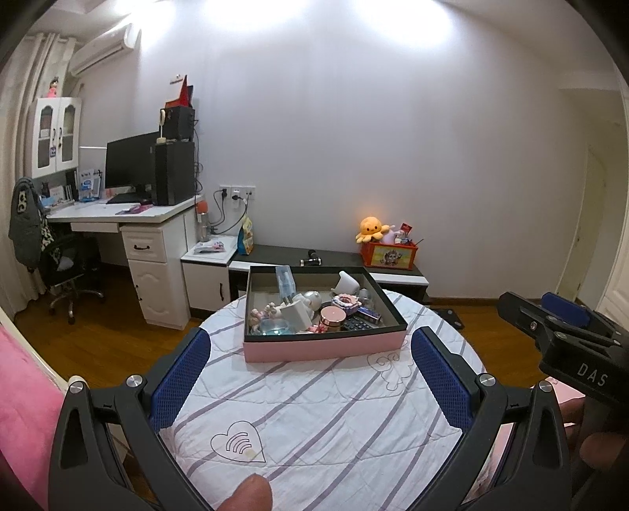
Is the round counter near [314, 412] at a shallower depth than the rose-lidded jar near [332, 316]? Return a boolean.
True
From where the camera sits, does the spot at pixel [234, 429] lie nearer than the spot at pixel [489, 290]? Return a boolean.
True
Give the depth of the spot at pixel [381, 237] relative to the camera. No need to be exact.
Roughly 1.4 m
Checking: how far is the spot at pixel [346, 168] from my camera right now? No need to be exact.
Roughly 1.4 m
How far from the camera would you say the spot at pixel [426, 190] is? No need to be exact.
Roughly 1.5 m
i need the depth for the spot at pixel [246, 111]
No need to be exact.
Roughly 1.3 m
